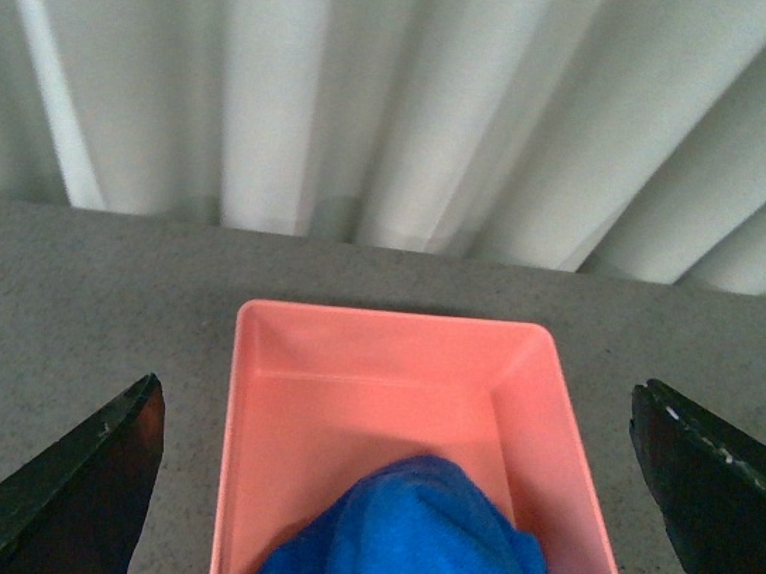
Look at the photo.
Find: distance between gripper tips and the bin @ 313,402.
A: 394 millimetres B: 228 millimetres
A

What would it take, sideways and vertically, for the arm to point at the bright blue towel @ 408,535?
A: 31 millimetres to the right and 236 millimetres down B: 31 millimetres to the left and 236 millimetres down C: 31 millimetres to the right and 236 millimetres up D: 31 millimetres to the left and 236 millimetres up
A

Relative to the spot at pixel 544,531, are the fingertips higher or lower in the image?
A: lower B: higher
B

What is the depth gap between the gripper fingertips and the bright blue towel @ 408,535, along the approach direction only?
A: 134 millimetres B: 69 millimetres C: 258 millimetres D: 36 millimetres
A

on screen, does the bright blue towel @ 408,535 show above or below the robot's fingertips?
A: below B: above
A

